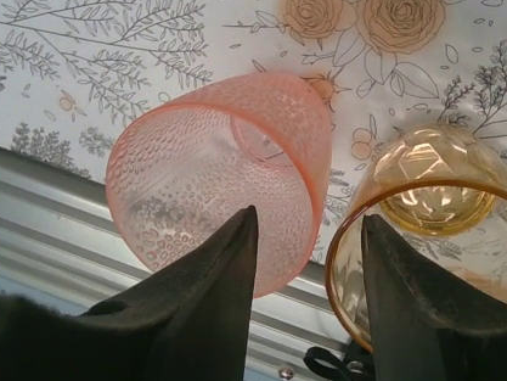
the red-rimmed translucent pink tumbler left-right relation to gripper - Left
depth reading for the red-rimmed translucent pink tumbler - 10.2 inches
